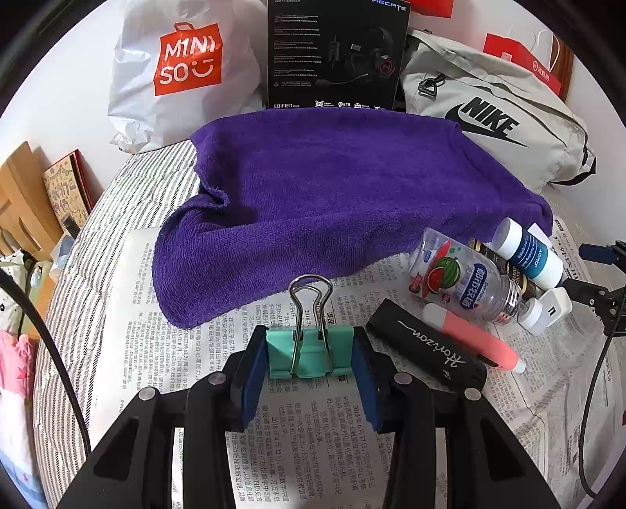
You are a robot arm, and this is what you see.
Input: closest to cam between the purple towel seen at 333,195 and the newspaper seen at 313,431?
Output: The newspaper.
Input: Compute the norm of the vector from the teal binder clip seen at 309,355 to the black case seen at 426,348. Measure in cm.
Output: 6.2 cm.
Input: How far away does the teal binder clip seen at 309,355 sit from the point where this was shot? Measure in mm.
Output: 109 mm.
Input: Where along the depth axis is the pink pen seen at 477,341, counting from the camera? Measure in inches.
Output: 4.4 in.
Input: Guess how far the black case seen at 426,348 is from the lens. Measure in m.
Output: 0.111 m.
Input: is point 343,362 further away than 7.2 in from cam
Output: No.
